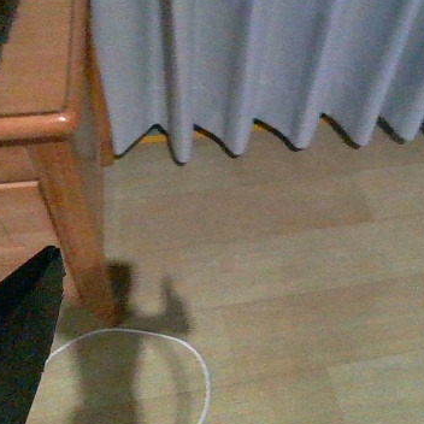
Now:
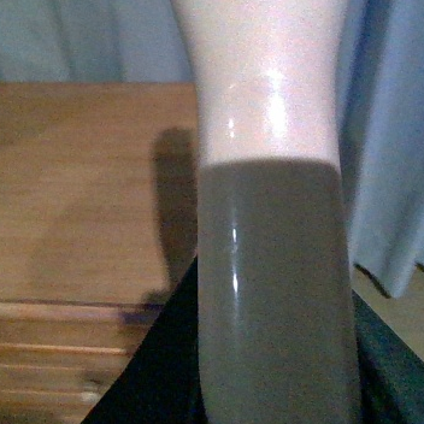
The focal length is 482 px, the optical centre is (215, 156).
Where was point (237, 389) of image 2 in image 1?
moved
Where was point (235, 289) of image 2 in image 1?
moved
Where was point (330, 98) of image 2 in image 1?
moved
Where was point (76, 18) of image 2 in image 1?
out of view
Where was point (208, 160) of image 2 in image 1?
moved
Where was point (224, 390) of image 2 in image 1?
moved
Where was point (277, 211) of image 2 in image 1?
moved
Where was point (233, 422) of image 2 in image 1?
moved
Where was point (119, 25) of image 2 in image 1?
out of view
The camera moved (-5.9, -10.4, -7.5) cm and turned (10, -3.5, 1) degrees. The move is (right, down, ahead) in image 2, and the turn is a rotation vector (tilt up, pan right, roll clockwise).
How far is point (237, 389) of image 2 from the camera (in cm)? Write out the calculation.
In image 1: it moved, so can't triangulate
Estimated depth ≈ 6.5 cm
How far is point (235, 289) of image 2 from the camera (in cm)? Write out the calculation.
In image 1: it moved, so can't triangulate
Estimated depth ≈ 6.9 cm
